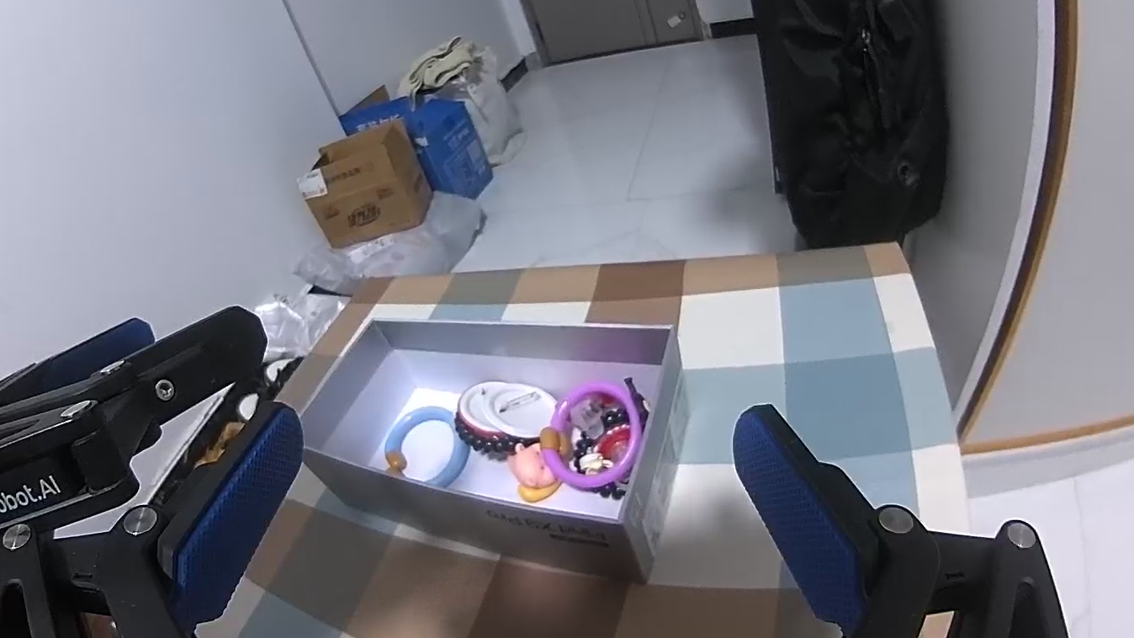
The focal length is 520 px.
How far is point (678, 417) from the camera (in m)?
0.226
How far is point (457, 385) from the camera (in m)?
0.313
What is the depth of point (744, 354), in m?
0.268
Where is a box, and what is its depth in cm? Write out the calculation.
Pixel: (363, 190)
Endpoints: (310, 210), (419, 166)
Apparent size = √((419 - 310)² + (210 - 166)²) = 118 px
Physical size ≈ 29.2 cm
Distance from the camera = focal length × physical size / apparent size = 520 × 29.2 / 118 = 128.7 cm
